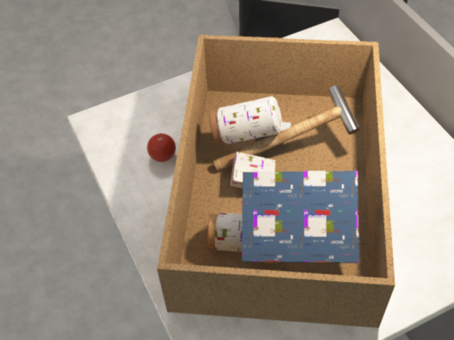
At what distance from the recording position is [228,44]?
146.3 centimetres

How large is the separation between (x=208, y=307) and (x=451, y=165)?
63.6 cm

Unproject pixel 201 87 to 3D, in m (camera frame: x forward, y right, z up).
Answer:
(1.462, -0.058, 0.187)

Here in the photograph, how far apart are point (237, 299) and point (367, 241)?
0.319m

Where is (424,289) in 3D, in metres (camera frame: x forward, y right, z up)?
(1.250, 0.382, -0.231)

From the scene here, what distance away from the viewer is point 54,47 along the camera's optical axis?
307.3 cm

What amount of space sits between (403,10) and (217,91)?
473mm

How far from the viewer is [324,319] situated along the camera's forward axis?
119.7 centimetres

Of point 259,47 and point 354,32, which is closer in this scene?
point 259,47

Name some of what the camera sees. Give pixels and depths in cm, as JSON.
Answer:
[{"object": "box", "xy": [300, 217], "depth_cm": 119.0}, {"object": "hammer", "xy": [299, 129], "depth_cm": 140.0}]

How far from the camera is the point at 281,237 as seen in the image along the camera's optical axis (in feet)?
3.900

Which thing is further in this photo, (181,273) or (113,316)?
(113,316)

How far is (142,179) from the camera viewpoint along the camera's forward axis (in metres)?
1.432

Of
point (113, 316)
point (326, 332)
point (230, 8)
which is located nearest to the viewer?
point (326, 332)

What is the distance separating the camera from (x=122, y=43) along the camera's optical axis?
10.086 feet

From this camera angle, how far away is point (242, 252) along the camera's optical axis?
1194 mm

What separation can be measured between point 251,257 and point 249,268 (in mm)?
102

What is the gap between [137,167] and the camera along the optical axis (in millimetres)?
1453
